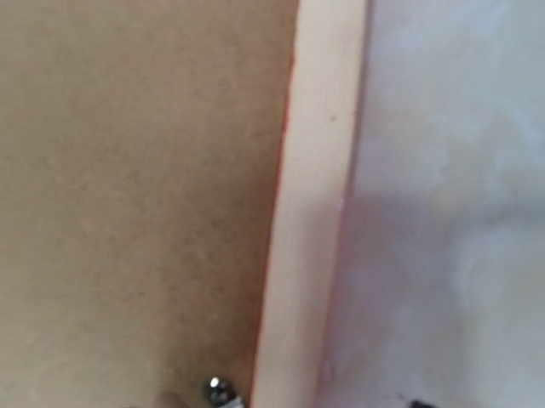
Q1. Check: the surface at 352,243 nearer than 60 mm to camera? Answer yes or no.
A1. No.

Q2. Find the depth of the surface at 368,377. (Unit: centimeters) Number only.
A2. 11.7

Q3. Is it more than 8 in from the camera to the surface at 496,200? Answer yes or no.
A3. No.

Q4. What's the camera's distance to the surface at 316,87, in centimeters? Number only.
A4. 11.1

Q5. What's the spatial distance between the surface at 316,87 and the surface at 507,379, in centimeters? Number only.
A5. 10.3

